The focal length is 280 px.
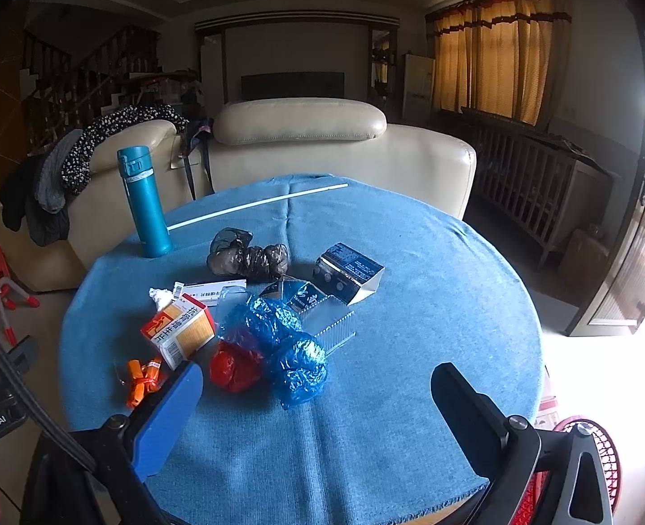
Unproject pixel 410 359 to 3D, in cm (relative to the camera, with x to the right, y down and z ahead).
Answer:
(10.8, 11.6, 30.7)

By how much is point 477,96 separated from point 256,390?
383.2 centimetres

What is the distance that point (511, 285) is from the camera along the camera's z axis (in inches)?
16.82

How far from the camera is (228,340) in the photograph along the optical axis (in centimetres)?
24.7

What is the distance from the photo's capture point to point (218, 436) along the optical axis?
0.219 metres

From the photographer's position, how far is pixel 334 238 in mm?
536

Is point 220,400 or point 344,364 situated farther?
point 344,364

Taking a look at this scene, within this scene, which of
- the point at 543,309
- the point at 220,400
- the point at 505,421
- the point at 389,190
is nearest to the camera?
the point at 505,421

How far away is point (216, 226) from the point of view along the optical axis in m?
0.576

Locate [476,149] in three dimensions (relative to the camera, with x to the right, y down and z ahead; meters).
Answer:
(1.440, -1.079, 2.135)

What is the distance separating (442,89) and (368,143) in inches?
153.29

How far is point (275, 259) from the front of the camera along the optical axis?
0.403m

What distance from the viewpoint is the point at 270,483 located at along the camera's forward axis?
0.609ft

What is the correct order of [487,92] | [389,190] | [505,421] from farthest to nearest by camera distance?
[487,92]
[389,190]
[505,421]

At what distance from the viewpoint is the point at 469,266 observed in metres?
0.474

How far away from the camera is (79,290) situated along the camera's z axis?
37.5cm

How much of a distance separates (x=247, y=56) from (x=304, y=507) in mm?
5045

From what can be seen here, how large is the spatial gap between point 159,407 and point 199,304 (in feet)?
0.867

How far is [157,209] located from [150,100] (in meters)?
2.897

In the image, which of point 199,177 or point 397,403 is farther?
point 199,177

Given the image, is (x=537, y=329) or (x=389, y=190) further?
(x=389, y=190)

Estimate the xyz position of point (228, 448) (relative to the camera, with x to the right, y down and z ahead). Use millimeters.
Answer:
(-89, 177, 209)

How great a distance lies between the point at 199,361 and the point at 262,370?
101mm
